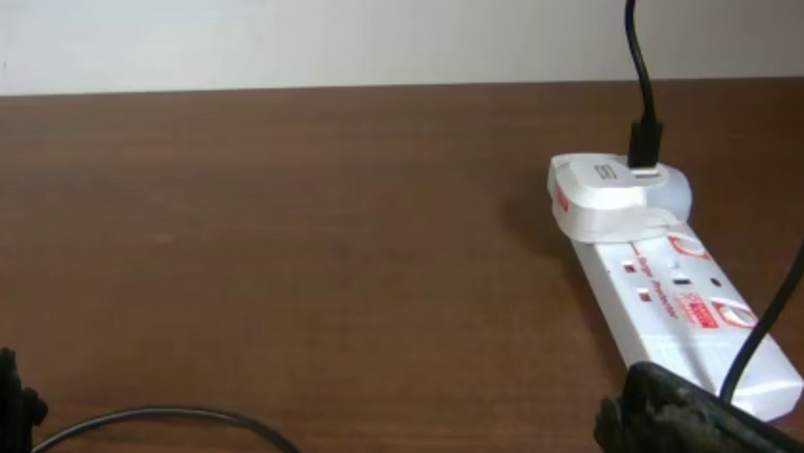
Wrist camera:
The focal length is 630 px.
Operator: Do I correct left or right to get aligned with the white power strip?
Robot: Right.
Operator: From the fingertips, how far forward (along the gripper axis) is the white power strip?
Robot: 17.3 cm.
